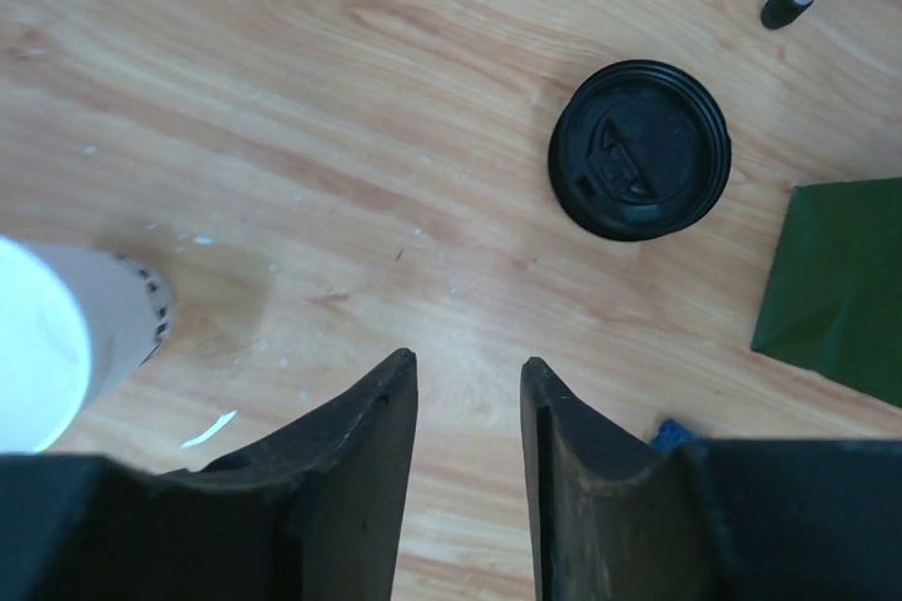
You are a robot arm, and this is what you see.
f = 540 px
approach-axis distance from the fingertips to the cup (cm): 3.2
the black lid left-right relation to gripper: right
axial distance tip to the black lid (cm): 16.4
